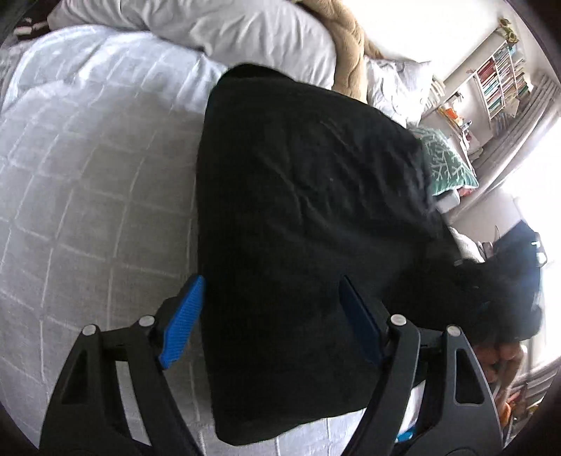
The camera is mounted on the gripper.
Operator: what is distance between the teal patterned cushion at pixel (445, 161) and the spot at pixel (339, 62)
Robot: Roughly 58.4 cm.
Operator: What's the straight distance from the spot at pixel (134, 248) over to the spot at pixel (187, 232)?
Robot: Roughly 5.6 cm.
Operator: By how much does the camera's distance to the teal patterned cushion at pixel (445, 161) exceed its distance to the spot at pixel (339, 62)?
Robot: Roughly 21.2 cm.
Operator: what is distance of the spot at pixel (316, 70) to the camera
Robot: Roughly 39.1 cm.
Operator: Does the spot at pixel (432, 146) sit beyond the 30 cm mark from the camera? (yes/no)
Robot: Yes.
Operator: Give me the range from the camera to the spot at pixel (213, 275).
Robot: Roughly 12.5 cm.
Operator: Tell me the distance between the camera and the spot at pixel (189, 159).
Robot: Roughly 23.9 cm.
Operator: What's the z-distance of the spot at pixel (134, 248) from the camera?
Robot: Roughly 16.5 cm.
